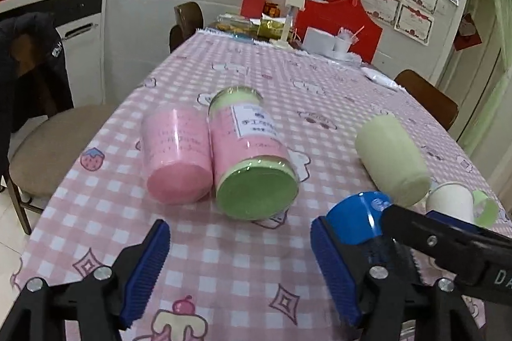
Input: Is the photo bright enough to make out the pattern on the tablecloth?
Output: Yes, the lighting is bright enough to see the pattern clearly.
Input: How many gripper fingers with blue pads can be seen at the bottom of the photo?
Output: Two
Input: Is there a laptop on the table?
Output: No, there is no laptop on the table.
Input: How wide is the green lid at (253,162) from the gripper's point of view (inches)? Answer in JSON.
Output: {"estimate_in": 2.5}
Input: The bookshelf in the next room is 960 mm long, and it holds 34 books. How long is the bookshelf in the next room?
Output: 960 mm
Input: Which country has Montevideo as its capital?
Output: Uruguay
